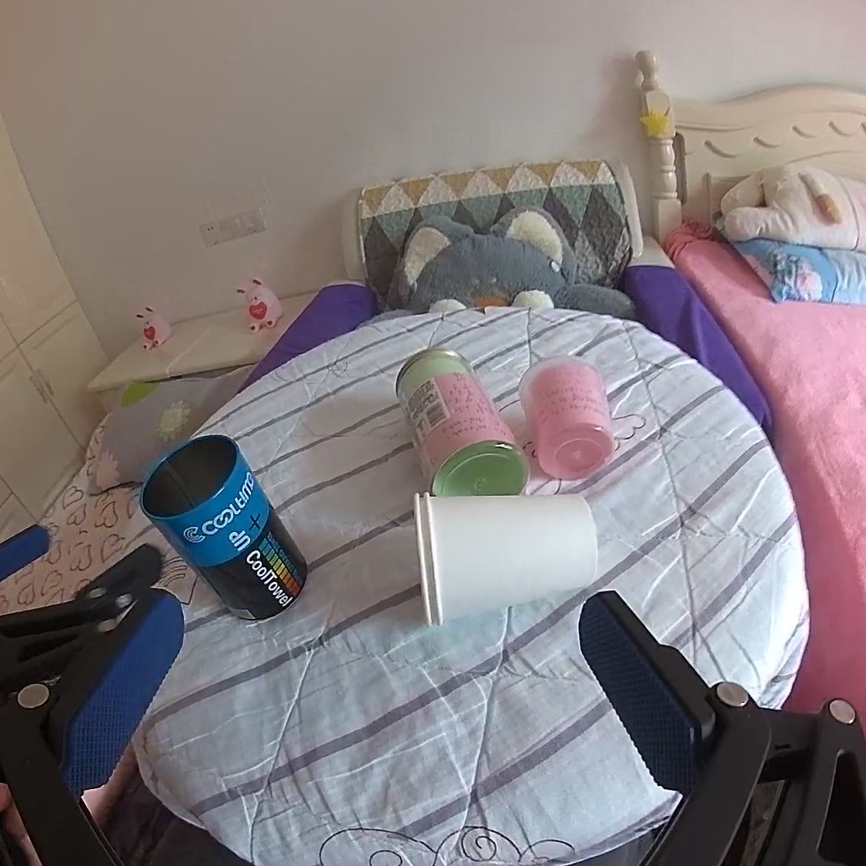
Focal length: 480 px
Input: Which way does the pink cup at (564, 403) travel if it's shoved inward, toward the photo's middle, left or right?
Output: left
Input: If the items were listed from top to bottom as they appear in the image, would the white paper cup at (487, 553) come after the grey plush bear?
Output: yes
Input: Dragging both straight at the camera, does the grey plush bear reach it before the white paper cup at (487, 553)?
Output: no
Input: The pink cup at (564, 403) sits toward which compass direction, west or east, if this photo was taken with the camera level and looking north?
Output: east
